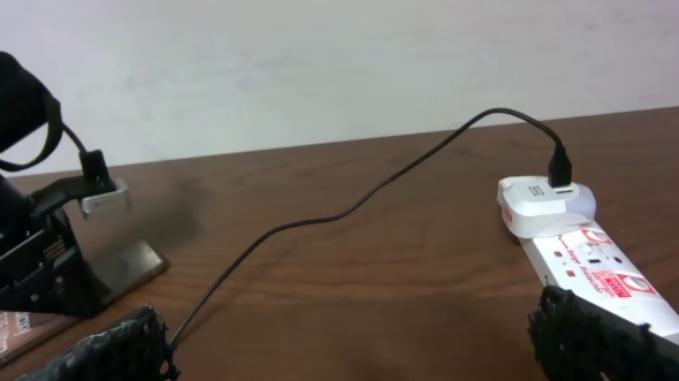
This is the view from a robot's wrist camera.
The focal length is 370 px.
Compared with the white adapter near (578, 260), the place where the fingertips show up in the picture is lower.
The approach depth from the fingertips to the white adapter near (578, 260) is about 0.169m.
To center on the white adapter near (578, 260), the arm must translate right.
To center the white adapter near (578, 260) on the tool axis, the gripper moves 0.187m to the right and 0.097m down.
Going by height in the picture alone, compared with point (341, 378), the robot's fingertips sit higher.
